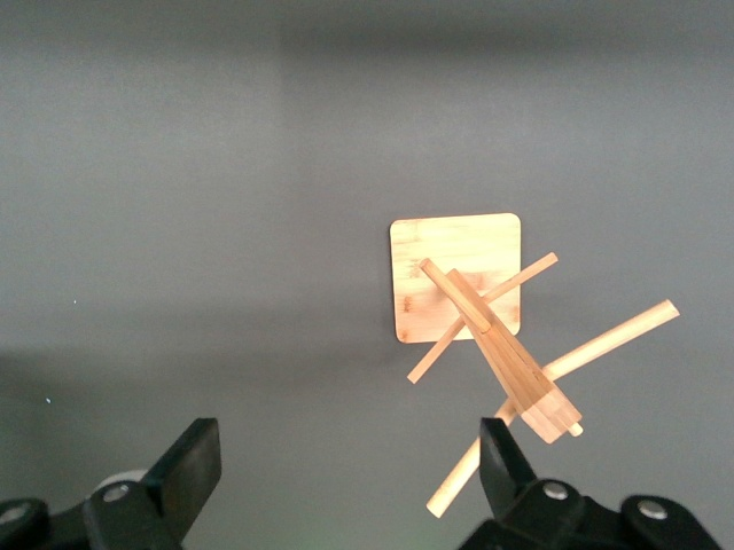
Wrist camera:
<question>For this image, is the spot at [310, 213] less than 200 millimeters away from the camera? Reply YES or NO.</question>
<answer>NO</answer>
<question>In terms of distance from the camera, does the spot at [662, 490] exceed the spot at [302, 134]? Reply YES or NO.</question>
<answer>YES</answer>
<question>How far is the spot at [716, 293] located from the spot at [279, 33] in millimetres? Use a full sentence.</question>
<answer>The distance from the spot at [716, 293] to the spot at [279, 33] is 638 millimeters.</answer>
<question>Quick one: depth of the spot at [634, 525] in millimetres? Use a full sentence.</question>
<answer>Measured from the camera, the spot at [634, 525] is 92 millimeters away.</answer>
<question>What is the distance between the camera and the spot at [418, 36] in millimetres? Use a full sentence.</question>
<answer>The distance from the camera to the spot at [418, 36] is 514 millimeters.</answer>
